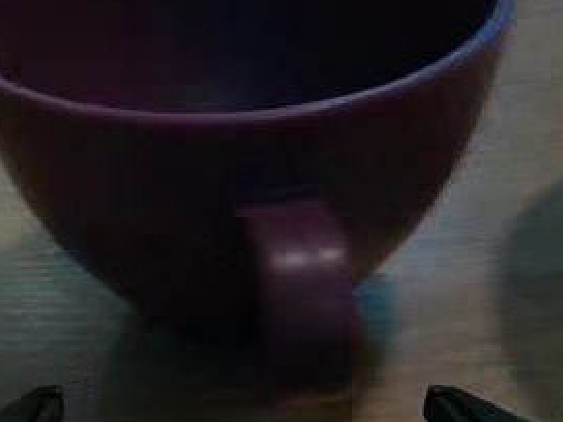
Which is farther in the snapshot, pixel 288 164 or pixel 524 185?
pixel 524 185

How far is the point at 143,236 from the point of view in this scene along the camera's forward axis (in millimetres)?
132

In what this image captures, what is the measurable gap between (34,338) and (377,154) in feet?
0.31

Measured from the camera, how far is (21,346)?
0.18 m

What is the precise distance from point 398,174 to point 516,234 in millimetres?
86

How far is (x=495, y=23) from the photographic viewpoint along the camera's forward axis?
0.14 metres

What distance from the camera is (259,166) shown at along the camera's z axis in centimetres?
12.3

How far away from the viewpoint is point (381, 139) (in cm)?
12.9

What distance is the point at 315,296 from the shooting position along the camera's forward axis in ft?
0.37

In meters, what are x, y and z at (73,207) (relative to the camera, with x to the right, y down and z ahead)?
(-0.034, -0.001, 0.134)

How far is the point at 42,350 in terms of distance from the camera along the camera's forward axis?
7.09 inches

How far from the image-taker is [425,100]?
13.0cm

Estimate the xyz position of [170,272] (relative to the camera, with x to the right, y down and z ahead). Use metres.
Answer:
(-0.018, 0.010, 0.138)

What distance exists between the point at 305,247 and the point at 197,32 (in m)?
0.10

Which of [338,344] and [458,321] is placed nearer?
[338,344]

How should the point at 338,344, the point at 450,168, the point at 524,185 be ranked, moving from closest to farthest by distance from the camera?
the point at 338,344
the point at 450,168
the point at 524,185

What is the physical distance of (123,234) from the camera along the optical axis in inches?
5.23

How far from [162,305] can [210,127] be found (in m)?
0.04

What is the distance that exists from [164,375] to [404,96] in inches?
3.13

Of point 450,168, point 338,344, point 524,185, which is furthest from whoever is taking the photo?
point 524,185

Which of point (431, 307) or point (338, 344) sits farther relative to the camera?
point (431, 307)

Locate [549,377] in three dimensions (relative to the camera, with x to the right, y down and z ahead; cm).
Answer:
(5.2, 3.3, 17.2)
